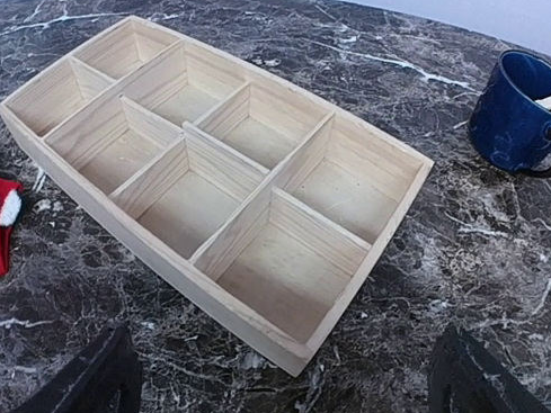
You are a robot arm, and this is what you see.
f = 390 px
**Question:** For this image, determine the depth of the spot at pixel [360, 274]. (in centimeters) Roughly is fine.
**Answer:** 20 cm

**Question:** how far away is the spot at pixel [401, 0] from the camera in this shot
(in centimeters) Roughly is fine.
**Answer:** 48 cm

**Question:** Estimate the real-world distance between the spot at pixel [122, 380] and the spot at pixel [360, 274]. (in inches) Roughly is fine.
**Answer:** 6 in

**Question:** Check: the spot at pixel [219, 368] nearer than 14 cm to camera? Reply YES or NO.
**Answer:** YES

